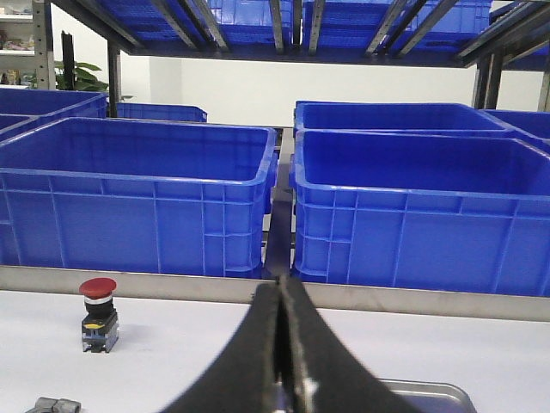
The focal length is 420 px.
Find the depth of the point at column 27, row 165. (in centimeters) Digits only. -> 72.2
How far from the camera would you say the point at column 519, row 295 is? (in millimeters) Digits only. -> 581
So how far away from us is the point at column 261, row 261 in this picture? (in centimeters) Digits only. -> 63.0
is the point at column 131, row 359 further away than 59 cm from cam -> nope
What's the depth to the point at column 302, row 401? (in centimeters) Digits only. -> 6.5
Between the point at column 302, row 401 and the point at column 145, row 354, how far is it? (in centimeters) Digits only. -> 46.3
